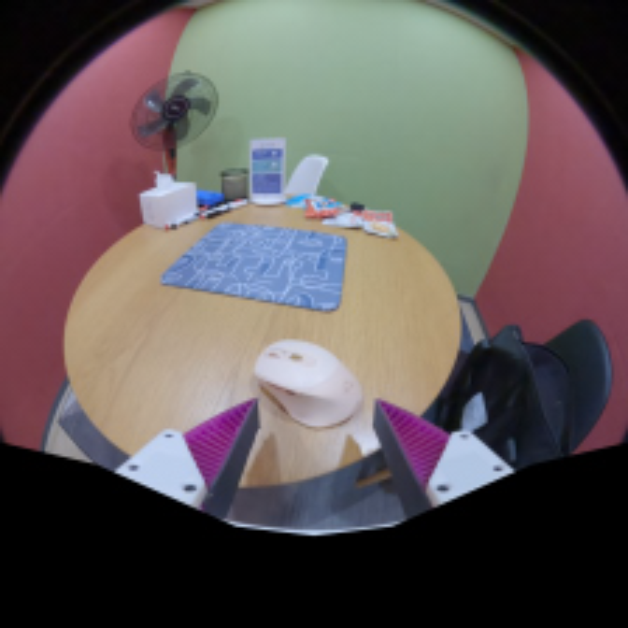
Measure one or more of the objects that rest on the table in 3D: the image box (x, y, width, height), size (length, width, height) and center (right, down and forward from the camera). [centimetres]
1. beige computer mouse: [255, 339, 107, 87], [10.4, 6.1, 3.9], [-0.8, 6.6, 22.8] cm

